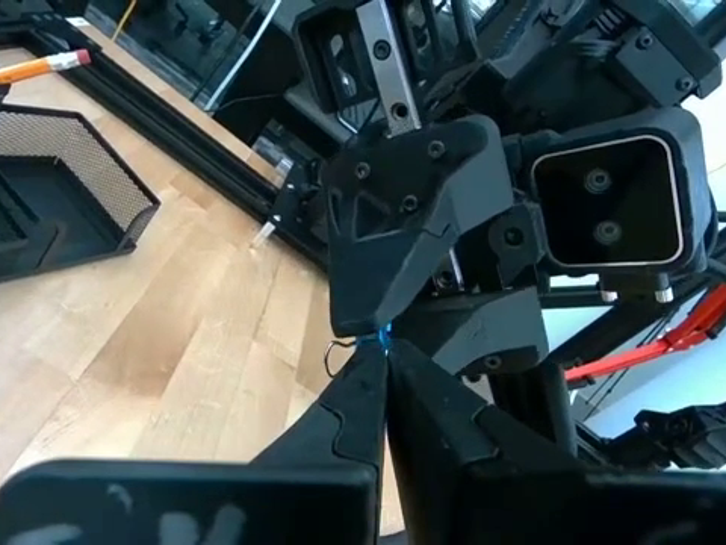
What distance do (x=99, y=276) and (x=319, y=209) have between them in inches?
11.50

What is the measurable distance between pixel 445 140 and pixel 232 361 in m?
0.275

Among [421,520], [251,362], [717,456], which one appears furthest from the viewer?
[717,456]

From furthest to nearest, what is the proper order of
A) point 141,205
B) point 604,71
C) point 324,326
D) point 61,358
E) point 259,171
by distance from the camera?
point 259,171
point 324,326
point 141,205
point 61,358
point 604,71

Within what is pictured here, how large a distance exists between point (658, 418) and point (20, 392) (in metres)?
0.854

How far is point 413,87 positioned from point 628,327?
55.7 centimetres

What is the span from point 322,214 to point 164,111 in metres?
0.219

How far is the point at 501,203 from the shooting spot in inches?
6.20

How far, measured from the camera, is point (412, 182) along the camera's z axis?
0.511 feet

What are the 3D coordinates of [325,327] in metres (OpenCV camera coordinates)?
(-0.039, 0.057, 0.504)

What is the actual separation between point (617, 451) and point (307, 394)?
606mm

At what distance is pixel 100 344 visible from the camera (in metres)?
0.295

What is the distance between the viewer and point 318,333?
1.590 feet

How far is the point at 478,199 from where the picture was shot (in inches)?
5.96

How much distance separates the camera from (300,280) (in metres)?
0.531

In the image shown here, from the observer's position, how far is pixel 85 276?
32.4 cm

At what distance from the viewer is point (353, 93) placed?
0.180 metres

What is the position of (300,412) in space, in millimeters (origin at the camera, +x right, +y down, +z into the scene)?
(-50, 111, 384)

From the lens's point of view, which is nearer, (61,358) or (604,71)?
(604,71)

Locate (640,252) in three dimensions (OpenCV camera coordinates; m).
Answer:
(0.094, -0.007, 0.173)

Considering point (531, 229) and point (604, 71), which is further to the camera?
point (604, 71)

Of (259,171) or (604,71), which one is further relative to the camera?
(259,171)

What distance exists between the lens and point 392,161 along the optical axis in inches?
6.23
